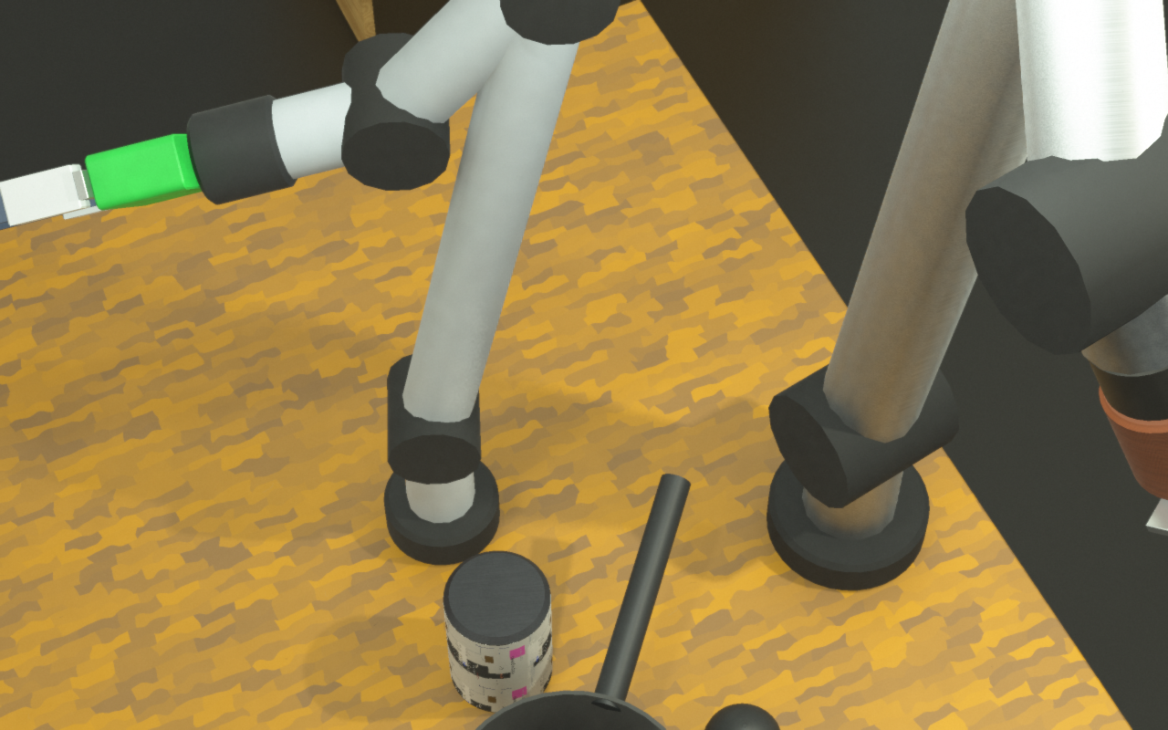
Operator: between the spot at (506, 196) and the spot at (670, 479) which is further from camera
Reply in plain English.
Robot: Probably the spot at (670, 479).
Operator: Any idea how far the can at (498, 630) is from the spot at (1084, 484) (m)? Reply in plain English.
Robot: Somewhere around 1.29 m.
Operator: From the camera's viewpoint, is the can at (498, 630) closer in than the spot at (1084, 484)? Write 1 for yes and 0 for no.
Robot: 1
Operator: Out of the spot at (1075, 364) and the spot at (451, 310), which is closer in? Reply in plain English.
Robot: The spot at (451, 310).
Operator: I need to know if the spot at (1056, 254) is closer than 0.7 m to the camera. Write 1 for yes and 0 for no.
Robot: 0
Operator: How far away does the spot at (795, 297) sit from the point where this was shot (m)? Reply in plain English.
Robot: The depth is 1.93 m.
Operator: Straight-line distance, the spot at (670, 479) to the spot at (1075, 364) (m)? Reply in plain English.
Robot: About 1.28 m.
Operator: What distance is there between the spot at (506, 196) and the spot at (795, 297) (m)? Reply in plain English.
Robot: roughly 0.52 m
